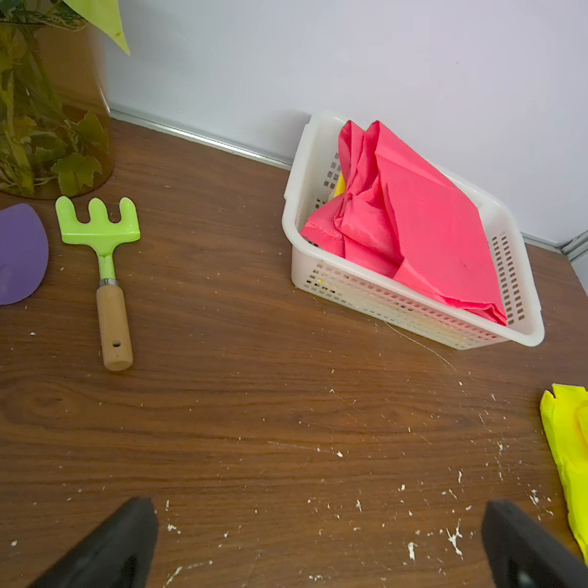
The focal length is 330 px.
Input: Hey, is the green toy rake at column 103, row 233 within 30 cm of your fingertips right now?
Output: No.
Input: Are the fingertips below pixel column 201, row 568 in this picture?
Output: No.
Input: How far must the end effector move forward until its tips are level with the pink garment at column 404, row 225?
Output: 32.3 cm.
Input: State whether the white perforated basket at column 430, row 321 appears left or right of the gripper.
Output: Right.
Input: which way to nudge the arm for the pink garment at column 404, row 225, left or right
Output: Right.
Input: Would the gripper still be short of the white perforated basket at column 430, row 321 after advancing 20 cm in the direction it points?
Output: Yes.
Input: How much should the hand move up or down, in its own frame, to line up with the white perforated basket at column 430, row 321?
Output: 11.4 cm down.
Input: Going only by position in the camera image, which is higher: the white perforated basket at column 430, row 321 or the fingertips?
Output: The white perforated basket at column 430, row 321.
